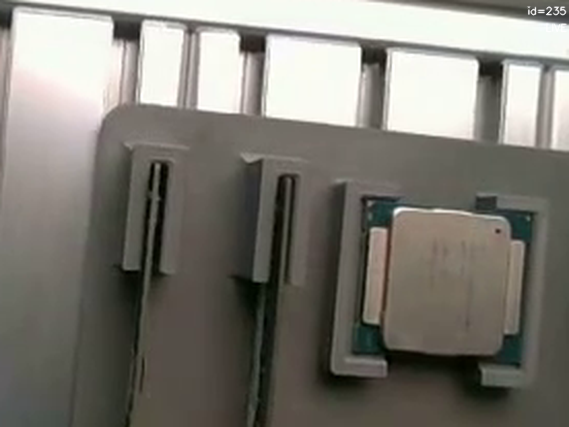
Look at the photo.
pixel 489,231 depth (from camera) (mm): 254
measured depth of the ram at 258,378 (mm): 236
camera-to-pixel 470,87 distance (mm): 277
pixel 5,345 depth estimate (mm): 237
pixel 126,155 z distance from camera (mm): 243
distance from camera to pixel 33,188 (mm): 240
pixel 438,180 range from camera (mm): 266
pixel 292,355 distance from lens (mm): 251
